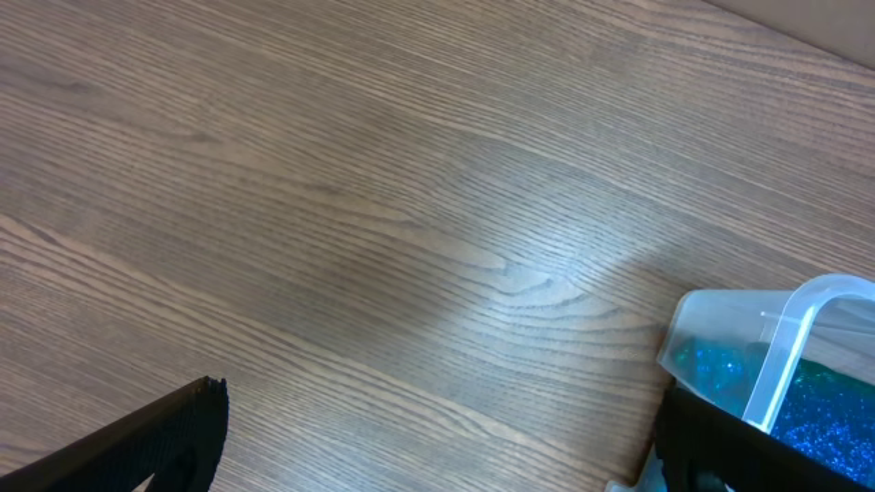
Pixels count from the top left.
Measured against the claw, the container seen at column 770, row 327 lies right.
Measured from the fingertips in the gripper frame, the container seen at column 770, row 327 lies 17.7 cm right, 6.9 cm down and 12.2 cm forward.
